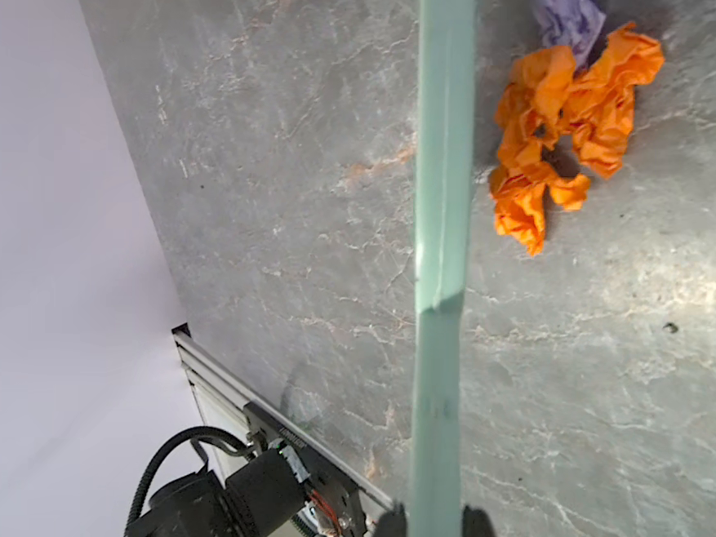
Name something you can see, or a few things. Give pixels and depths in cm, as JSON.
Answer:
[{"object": "paper scraps", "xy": [569, 99], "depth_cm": 17.2}]

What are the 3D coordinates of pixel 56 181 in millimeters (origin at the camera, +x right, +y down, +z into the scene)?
(-349, -99, 697)

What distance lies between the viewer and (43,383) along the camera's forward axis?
0.738 meters

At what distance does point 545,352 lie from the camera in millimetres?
239

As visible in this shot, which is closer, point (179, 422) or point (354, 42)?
point (354, 42)

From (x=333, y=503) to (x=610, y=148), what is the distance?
42.1 cm

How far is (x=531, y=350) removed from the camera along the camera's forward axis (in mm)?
245

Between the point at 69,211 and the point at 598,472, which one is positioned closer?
the point at 598,472

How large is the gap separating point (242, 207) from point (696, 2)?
0.365 metres

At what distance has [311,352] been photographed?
0.452 m

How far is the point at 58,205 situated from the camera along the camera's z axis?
703mm

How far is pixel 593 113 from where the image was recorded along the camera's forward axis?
0.557 ft

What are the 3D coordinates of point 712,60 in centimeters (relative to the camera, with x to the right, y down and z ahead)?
(10.1, -5.6, 14.2)

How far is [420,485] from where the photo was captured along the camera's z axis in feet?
0.287

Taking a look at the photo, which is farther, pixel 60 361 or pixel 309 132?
pixel 60 361

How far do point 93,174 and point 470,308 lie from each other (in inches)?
23.46

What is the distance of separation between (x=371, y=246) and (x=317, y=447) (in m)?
0.265

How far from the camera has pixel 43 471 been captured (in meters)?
0.758
